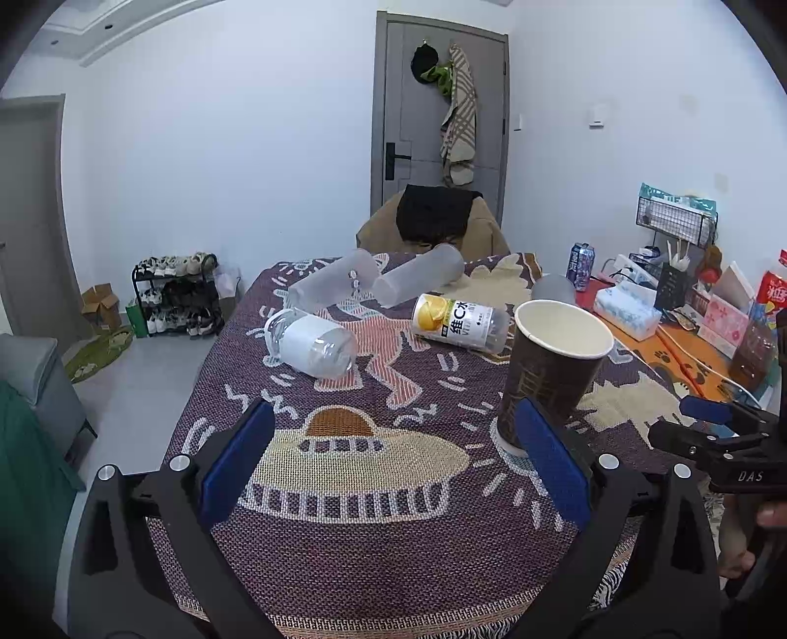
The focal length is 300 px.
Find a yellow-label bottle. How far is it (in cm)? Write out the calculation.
Pixel: (460, 322)
Edge pixels: (456, 346), (463, 302)
Span in pixels = sqrt((463 - 456)**2 + (346 - 302)**2) = 45 px
True span ~ 6.1 cm
Depth = focal length * true span / span in pixels = 300 * 6.1 / 45 = 40.7 cm
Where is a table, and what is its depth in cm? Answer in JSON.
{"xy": [344, 555], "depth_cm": 17.1}
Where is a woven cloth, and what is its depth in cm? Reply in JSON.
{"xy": [373, 472], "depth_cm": 24.3}
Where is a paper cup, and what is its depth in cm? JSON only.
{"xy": [550, 373], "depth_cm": 19.6}
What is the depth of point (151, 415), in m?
1.138
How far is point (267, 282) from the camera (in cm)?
56.2
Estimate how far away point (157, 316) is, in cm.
166.2
